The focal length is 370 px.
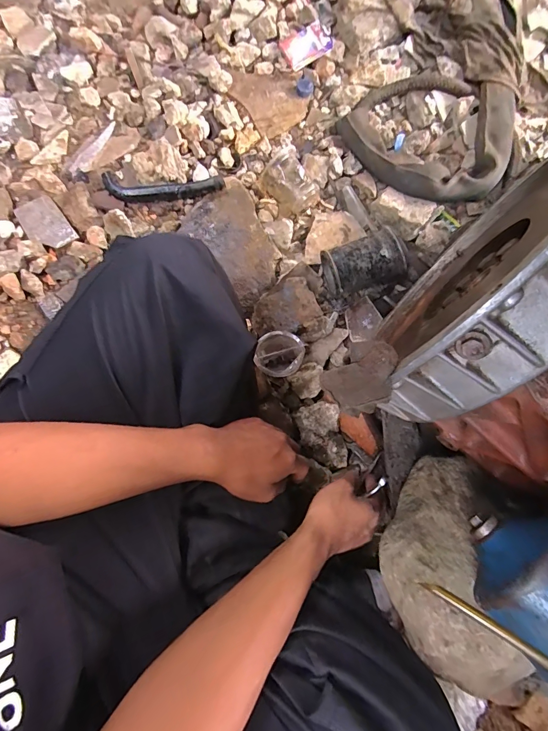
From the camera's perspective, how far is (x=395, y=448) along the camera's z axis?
0.521 metres

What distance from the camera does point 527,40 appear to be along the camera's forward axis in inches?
28.74

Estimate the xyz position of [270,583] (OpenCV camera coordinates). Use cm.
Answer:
(-0.3, 21.5, 36.8)

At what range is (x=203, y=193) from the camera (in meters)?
0.664

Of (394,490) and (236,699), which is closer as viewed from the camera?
(236,699)

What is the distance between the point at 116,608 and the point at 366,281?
52.7cm

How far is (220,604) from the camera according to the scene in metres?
0.366

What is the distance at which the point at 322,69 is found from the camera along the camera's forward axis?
72.0 centimetres

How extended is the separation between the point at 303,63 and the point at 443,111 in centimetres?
28.3

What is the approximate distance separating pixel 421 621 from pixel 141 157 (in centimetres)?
79.4

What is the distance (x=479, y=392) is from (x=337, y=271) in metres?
0.354

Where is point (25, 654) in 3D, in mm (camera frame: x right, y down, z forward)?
(-191, 222, 286)

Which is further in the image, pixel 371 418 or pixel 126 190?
pixel 126 190

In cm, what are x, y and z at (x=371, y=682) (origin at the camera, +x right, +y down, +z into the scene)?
(8.9, 28.9, 34.0)

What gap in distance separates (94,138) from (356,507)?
30.00 inches

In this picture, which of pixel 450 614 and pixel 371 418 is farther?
pixel 371 418

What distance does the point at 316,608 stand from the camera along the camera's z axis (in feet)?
1.289

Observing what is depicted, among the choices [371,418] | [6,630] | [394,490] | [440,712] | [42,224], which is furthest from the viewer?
[42,224]

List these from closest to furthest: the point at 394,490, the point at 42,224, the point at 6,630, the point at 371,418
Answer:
the point at 6,630
the point at 394,490
the point at 371,418
the point at 42,224

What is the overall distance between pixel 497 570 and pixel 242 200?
629mm

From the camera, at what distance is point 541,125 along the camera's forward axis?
2.340 ft

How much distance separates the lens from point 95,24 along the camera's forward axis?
715 millimetres

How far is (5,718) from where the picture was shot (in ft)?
0.841
